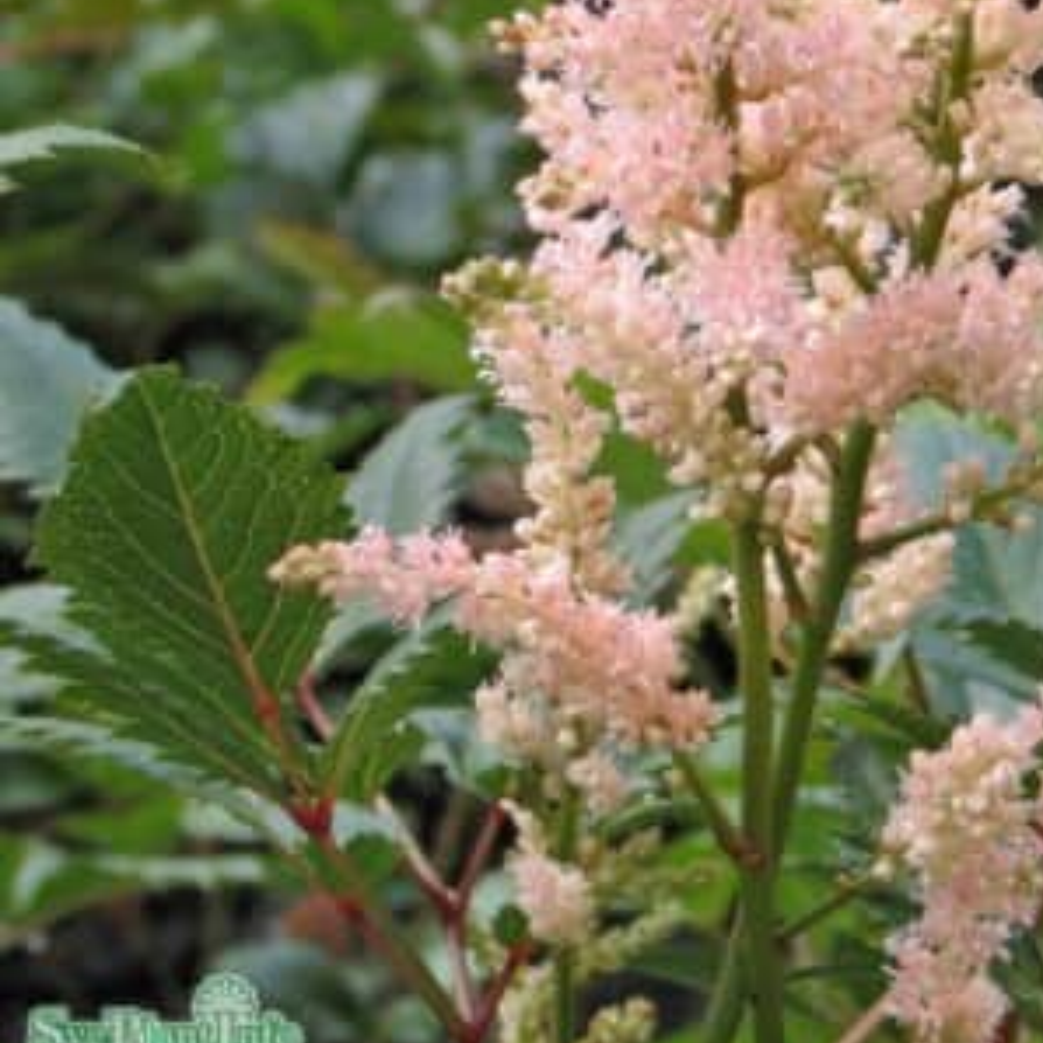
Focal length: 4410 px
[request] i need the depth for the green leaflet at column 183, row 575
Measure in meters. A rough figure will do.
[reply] 0.56 m
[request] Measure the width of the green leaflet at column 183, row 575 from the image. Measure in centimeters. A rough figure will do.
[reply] 4 cm
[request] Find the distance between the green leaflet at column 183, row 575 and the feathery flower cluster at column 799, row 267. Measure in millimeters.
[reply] 88 mm
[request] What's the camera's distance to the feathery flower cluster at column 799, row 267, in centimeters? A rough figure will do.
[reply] 57 cm
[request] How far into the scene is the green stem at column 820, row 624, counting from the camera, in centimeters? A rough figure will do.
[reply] 56 cm
